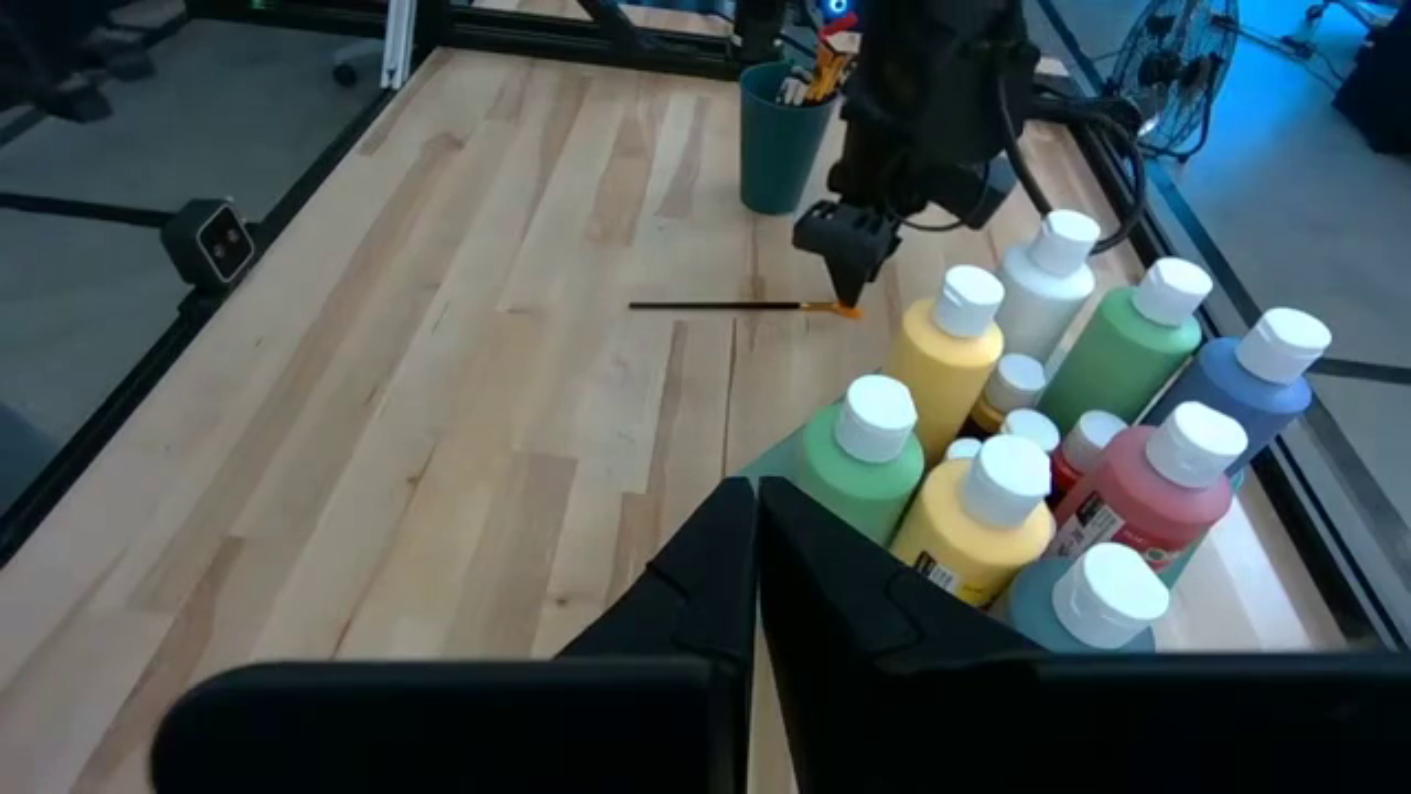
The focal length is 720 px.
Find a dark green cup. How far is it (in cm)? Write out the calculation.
Position in the image: (781, 131)
Opposite edges: (787, 65), (787, 212)
Size in the image = 212 - 65 = 147 px
Real size ≈ 12.0 cm
Distance = focal length * real size / size in the image = 720 * 12.0 / 147 = 58.8 cm
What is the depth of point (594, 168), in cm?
65.7
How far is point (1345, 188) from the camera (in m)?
2.576
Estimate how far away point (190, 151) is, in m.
2.055
